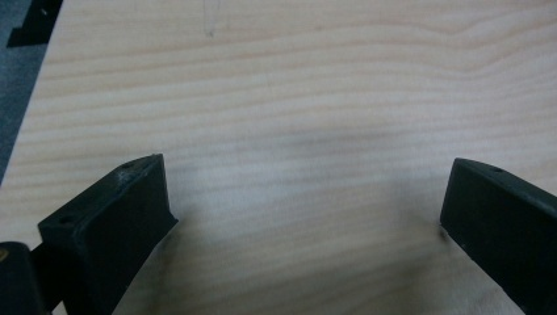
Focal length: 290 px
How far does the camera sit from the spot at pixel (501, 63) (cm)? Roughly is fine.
around 13 cm
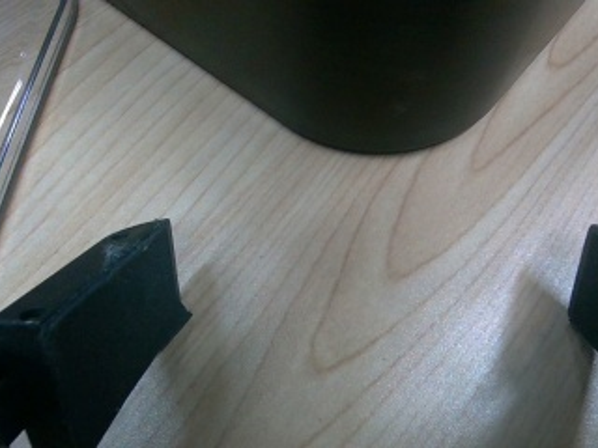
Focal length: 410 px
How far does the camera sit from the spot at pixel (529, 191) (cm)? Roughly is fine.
around 10 cm
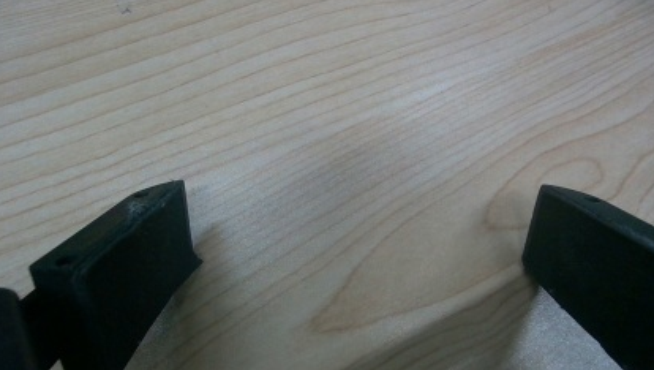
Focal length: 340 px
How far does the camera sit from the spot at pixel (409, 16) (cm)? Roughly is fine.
around 14 cm
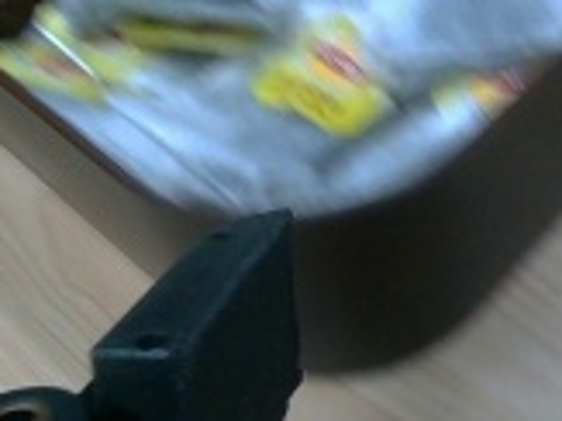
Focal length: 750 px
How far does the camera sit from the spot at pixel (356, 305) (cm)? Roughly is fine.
around 15 cm
